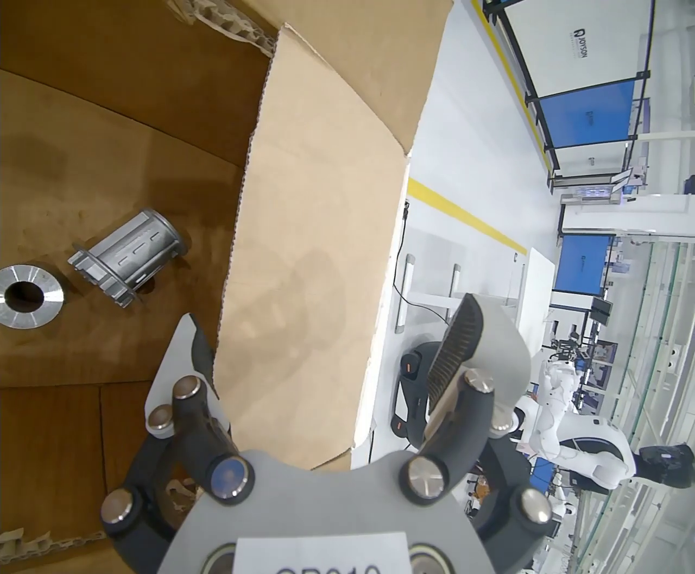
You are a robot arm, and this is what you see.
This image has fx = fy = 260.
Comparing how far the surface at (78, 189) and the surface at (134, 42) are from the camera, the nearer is the surface at (134, 42).
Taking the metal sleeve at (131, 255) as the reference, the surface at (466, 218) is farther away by 175.8 cm.
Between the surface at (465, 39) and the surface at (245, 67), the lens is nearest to the surface at (245, 67).
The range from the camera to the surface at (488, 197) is 218.7 cm.
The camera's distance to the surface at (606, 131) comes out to 272.2 cm.
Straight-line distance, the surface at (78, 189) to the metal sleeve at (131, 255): 7.2 cm.
